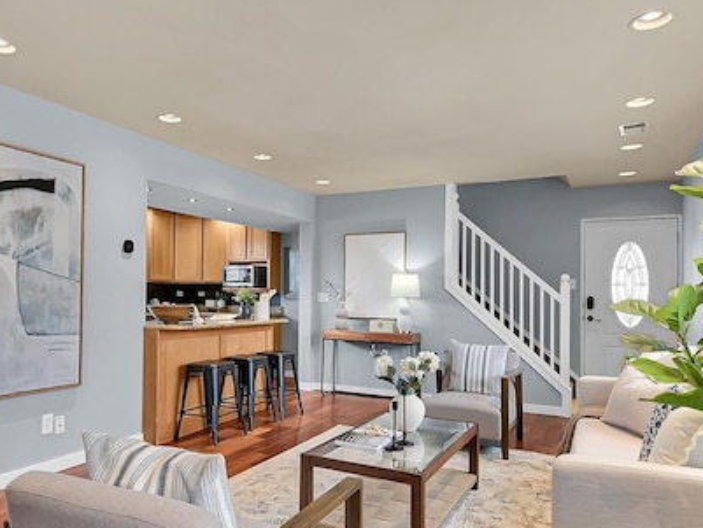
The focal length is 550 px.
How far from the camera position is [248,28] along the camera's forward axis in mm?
2595

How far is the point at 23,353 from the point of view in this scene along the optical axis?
3.18 meters

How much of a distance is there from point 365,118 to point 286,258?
171 inches

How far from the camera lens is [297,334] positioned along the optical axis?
7.54m

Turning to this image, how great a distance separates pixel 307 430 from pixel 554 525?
329 cm

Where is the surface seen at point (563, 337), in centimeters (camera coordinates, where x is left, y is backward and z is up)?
(-212, -577, -76)

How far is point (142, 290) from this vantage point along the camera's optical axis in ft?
13.7

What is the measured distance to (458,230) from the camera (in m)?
6.61

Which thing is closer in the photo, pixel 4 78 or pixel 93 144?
pixel 4 78

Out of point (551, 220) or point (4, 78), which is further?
point (551, 220)

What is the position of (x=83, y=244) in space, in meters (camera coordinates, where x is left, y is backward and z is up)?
(1.86, -3.62, 0.13)

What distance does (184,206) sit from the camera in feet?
18.4

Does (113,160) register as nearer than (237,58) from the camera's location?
No

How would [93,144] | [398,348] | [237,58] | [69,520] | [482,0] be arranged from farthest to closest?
1. [398,348]
2. [93,144]
3. [237,58]
4. [482,0]
5. [69,520]

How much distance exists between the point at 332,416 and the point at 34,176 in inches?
138

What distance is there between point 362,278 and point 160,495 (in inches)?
221

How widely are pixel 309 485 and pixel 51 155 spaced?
8.73 feet

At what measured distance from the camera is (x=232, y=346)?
5298 millimetres

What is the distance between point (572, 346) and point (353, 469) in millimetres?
5154

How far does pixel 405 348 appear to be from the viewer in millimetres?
6539

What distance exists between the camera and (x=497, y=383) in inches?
178

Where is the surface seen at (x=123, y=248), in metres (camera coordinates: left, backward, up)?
(1.74, -4.00, 0.12)

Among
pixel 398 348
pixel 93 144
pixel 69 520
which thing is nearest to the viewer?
pixel 69 520
